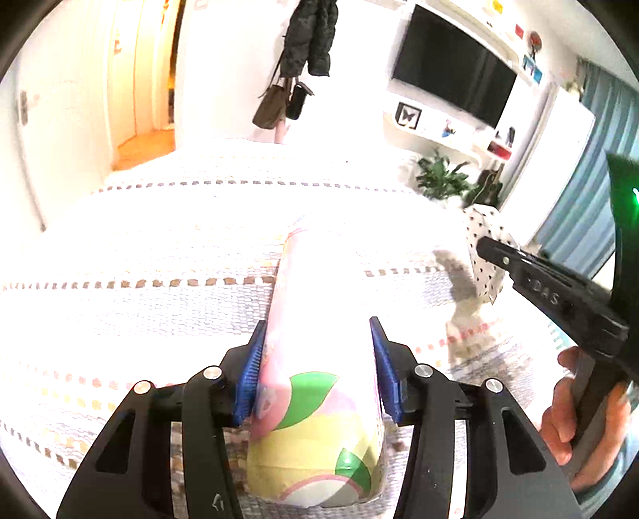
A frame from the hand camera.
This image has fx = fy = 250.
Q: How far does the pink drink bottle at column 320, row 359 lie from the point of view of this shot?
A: about 3.2 in
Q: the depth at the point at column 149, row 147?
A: about 72.8 in
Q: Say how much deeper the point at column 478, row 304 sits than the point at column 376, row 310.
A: about 1.2 in
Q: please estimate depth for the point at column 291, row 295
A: about 4.2 in
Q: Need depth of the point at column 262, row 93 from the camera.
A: about 47.9 in
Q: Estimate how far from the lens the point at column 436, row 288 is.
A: about 7.8 in
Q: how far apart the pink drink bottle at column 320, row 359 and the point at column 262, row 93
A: about 63.3 in
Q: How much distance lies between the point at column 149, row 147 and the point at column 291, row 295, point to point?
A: about 107.4 in
